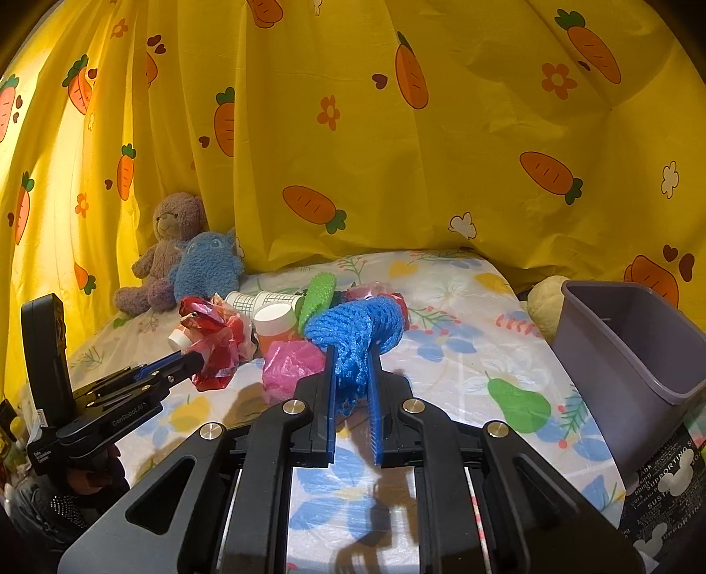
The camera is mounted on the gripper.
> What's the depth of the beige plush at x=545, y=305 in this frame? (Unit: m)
roughly 0.409 metres
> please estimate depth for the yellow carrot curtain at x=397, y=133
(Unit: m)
roughly 0.427 metres
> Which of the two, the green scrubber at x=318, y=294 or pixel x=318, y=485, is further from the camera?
the green scrubber at x=318, y=294
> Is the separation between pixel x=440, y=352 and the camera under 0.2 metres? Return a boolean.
false
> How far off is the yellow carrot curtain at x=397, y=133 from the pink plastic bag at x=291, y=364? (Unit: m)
roughly 0.420 metres
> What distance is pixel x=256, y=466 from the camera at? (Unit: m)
roughly 0.053 metres
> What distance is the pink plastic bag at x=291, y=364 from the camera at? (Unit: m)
roughly 0.236 metres
